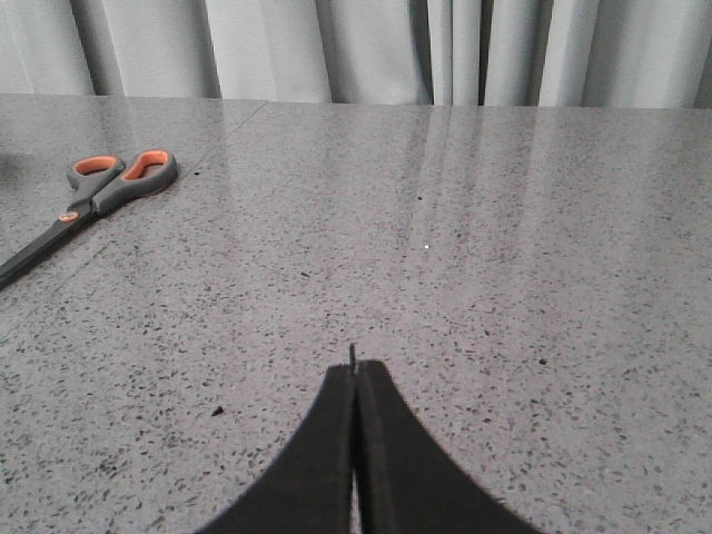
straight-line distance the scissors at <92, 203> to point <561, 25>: 46.7 centimetres.
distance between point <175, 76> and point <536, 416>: 59.0 centimetres.
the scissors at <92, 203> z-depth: 35.9 centimetres.
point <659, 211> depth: 35.0 centimetres.
